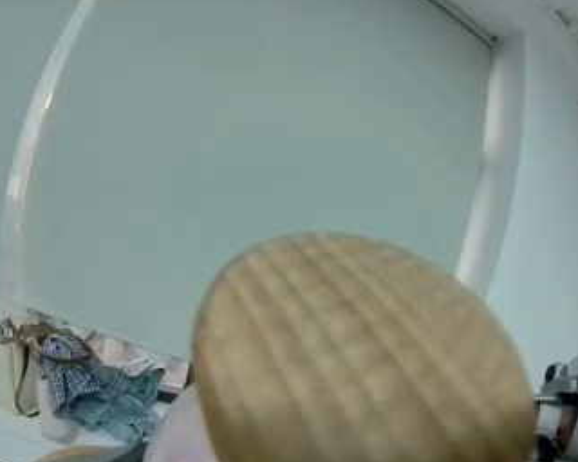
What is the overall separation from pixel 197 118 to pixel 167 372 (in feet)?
3.150

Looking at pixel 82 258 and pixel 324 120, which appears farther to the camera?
pixel 324 120

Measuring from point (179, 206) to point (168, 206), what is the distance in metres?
0.037

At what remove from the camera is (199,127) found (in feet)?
2.993

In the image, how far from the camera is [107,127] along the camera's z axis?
848 millimetres

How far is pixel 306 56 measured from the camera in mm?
1005

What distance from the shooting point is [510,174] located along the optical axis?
1013 millimetres

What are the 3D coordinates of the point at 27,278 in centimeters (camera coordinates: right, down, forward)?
(-96.0, 11.3, 75.7)

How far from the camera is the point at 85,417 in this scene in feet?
1.776

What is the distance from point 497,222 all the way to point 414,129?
1.648ft

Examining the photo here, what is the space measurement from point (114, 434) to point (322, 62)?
4.866 ft

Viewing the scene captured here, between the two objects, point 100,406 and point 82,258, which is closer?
point 100,406

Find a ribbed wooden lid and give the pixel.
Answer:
(358, 388)

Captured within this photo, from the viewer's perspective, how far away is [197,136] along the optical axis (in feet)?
2.984

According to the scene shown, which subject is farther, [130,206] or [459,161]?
[459,161]

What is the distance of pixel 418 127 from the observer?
107.8 centimetres

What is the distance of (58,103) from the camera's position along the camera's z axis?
80.7 cm

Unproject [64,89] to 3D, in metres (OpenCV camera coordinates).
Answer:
(-0.784, -0.570, 0.811)
